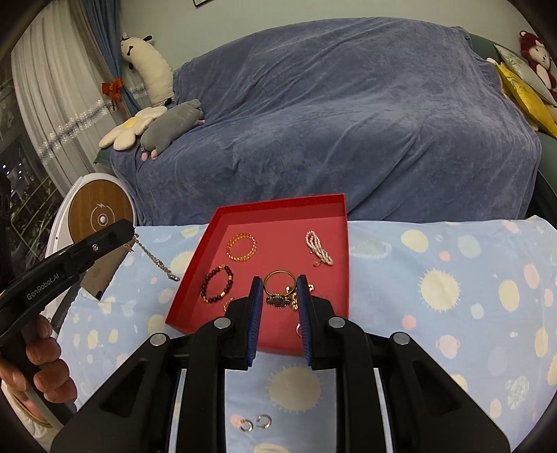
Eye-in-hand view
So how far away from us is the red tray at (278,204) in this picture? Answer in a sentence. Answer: It's about 14.7 in away.
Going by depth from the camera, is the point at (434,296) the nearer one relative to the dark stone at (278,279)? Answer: yes
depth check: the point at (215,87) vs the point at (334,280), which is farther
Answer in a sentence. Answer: The point at (215,87) is the farther one.
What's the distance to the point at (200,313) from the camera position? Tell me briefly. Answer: Depth: 12.0 in.
